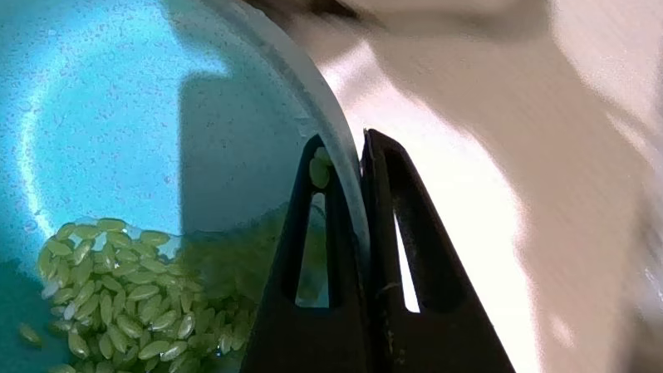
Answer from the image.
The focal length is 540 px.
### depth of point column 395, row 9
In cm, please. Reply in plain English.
Seen from the camera, point column 395, row 9 lies at a depth of 43.1 centimetres.

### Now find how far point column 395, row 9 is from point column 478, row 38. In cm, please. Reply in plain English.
The actual distance between point column 478, row 38 and point column 395, row 9 is close to 7.0 centimetres.

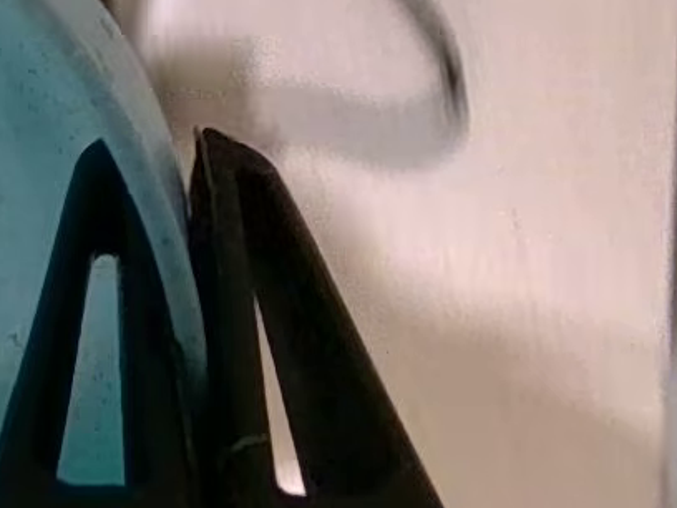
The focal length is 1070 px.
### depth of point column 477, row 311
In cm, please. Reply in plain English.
Seen from the camera, point column 477, row 311 lies at a depth of 50.4 centimetres.

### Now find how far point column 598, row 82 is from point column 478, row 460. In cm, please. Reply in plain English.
The actual distance between point column 478, row 460 and point column 598, row 82 is close to 18.7 centimetres.

